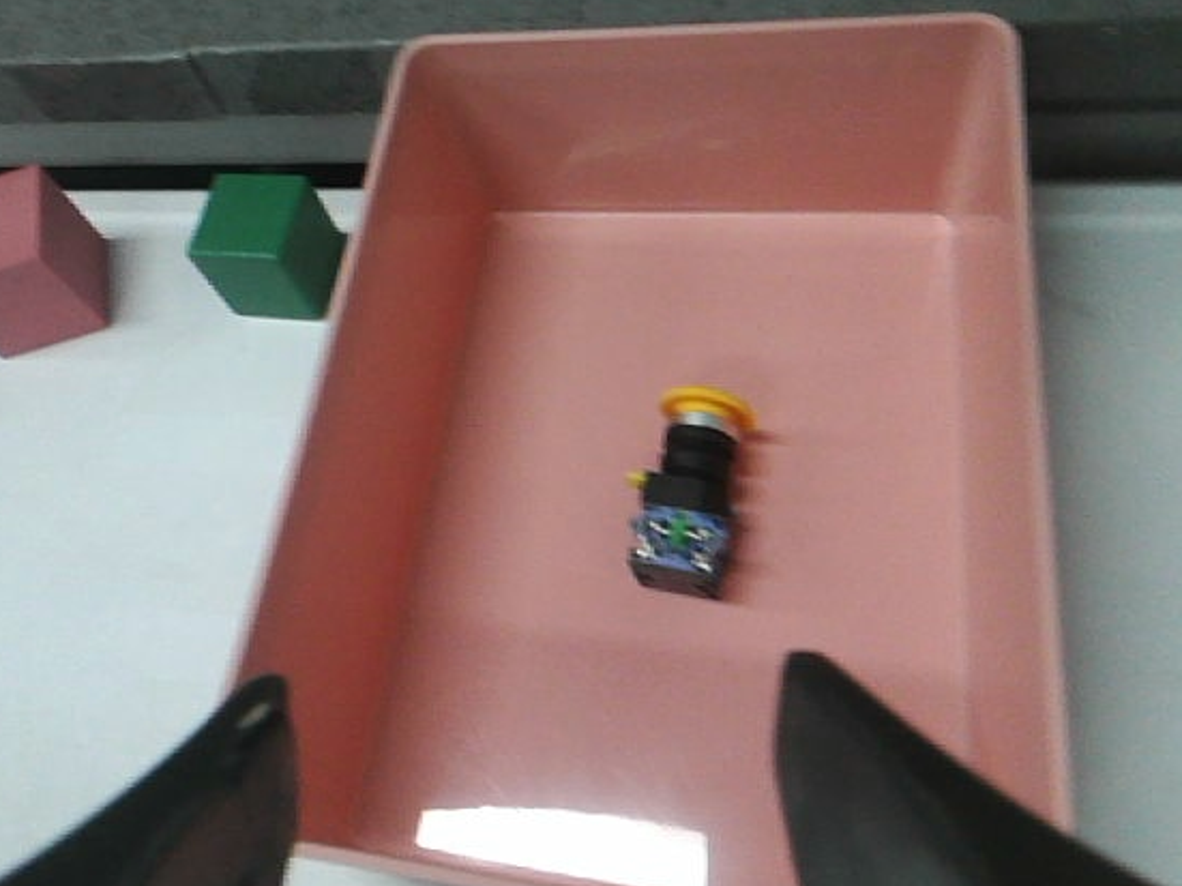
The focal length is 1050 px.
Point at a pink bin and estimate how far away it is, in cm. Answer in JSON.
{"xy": [775, 213], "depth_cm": 49.0}
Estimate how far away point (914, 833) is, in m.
0.080
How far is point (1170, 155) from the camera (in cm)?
45.4
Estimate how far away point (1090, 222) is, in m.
0.463
